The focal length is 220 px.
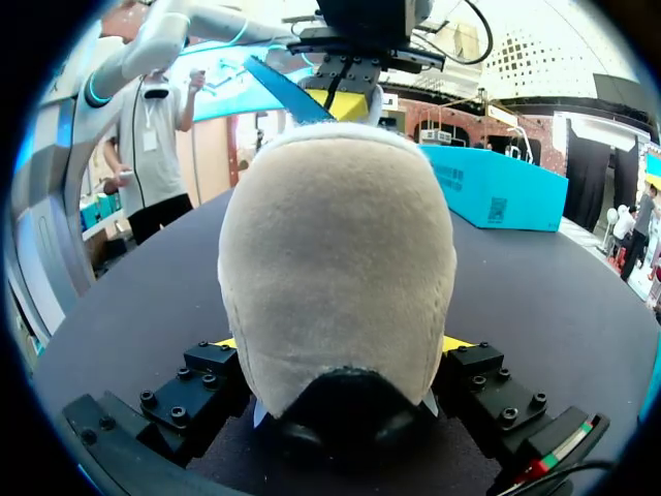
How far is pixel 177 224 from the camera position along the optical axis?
37.5 centimetres

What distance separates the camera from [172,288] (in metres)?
0.181

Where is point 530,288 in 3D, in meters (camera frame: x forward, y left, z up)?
(0.177, -0.210, -0.039)

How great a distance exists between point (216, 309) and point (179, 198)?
3.090 ft

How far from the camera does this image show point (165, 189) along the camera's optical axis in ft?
2.331

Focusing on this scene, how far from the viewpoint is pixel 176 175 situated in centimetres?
72.9

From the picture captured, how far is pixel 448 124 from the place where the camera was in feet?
16.622

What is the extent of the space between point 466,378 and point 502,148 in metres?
6.371

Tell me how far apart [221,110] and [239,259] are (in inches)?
61.58

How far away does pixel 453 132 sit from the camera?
5.102 m

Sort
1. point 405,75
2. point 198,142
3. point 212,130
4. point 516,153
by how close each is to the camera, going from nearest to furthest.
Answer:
point 198,142 → point 212,130 → point 516,153 → point 405,75

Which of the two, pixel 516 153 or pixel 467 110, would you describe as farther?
pixel 467 110

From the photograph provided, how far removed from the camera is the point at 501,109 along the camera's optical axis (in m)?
3.733

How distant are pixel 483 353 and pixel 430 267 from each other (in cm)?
5.2

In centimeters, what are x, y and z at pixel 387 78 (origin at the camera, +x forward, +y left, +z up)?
(470.4, -125.0, 511.2)

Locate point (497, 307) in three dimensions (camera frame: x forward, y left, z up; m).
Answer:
(0.159, -0.139, -0.049)

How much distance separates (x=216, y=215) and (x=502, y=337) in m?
0.519

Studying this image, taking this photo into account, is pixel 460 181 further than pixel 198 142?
No

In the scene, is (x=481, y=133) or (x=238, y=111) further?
(x=481, y=133)

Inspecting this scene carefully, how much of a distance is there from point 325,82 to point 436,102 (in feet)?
23.148

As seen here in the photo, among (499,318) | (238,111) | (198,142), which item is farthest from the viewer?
(198,142)

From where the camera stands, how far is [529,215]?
32.5 centimetres

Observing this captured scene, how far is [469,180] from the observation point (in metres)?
0.349
